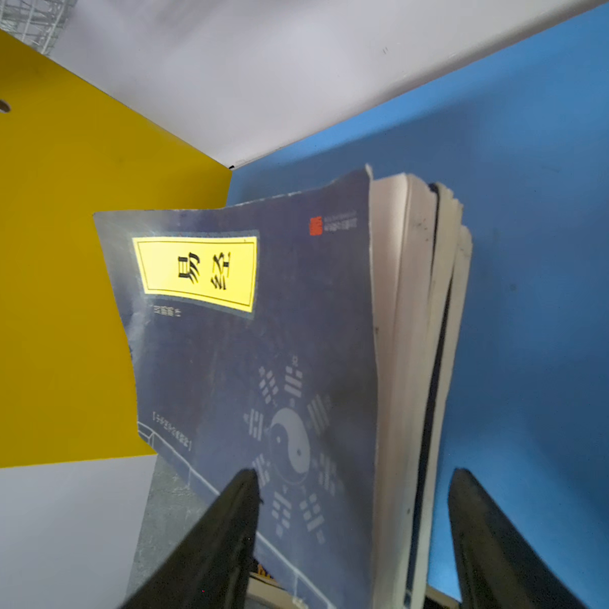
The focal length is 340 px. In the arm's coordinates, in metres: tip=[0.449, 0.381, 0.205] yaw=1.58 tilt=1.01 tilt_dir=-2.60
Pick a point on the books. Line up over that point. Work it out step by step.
Books: at (271, 343)
Going straight down, the gripper lands at: (352, 487)
Gap right in the image ~ -0.031 m
Gap up in the image ~ 0.041 m
Image right, in the arm's axes = (cos(yaw), sin(yaw)) = (cos(1.58), sin(1.58)) = (-0.009, 1.000)
Image up, in the arm's axes = (-sin(yaw), cos(yaw)) = (-1.000, -0.009)
Move = gap right * image right + gap up * image up = -0.031 * (-0.009, 1.000) + 0.041 * (-1.000, -0.009) = (-0.041, -0.031) m
Target = tip + move = (0.449, 0.381) + (-0.041, -0.031) = (0.408, 0.350) m
Length of the move = sqrt((-0.041)**2 + (-0.031)**2) = 0.051 m
Lined up before the move (within 0.02 m)? 0.051 >= 0.02, so no
